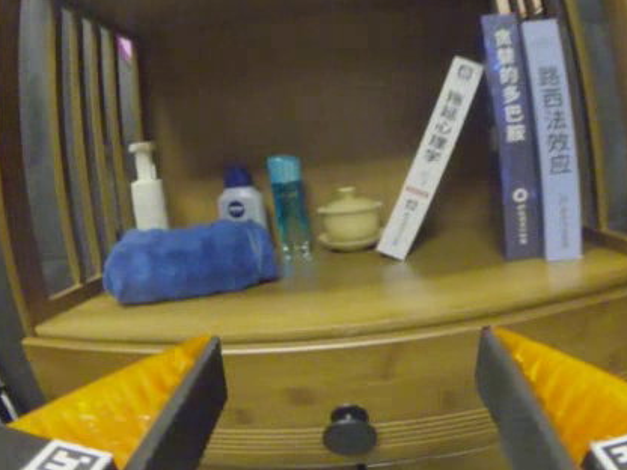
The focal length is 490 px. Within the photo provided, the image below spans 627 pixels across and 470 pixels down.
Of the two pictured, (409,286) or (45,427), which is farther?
(409,286)

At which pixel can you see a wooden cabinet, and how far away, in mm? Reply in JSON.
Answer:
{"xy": [344, 300], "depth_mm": 434}

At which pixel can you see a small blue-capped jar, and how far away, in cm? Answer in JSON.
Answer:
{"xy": [241, 196], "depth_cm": 64.0}

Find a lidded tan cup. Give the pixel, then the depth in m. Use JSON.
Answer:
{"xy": [350, 220], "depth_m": 0.606}

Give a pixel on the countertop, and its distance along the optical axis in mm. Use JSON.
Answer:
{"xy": [419, 285], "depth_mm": 447}

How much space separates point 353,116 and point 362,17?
173 mm

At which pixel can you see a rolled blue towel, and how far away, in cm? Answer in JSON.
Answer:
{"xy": [190, 259], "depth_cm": 47.5}

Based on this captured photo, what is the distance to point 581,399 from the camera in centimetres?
10.0

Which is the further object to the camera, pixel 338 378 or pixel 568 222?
pixel 568 222

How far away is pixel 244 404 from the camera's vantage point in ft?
1.233

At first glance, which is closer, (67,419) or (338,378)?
(67,419)

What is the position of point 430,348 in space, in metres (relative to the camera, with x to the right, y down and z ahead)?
(0.085, 0.100, 0.356)

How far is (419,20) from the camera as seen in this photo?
2.136 feet

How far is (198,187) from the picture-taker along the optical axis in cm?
70.6

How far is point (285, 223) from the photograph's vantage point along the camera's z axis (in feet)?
2.091

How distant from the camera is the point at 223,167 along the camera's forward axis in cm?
70.0

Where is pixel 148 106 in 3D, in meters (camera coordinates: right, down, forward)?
(-0.250, -0.211, 0.685)

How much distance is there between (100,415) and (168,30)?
679mm

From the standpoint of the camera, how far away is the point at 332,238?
0.621 meters

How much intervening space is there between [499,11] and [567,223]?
0.420 metres

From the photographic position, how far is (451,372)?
0.359 m

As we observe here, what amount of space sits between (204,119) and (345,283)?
372 mm

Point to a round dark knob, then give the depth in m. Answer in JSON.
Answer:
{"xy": [350, 430], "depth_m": 0.356}
